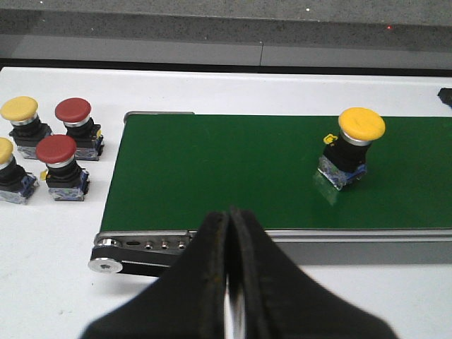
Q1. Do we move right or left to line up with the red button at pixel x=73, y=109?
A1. left

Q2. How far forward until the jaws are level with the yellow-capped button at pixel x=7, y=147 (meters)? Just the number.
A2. 0.234

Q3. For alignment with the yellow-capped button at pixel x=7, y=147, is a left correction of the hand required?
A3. Yes

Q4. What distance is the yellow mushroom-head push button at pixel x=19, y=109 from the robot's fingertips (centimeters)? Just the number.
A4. 36.1

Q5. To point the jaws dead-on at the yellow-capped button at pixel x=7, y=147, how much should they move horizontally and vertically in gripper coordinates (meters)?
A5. 0.214 left and 0.044 down

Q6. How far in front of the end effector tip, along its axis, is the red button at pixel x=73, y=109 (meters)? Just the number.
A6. 0.287

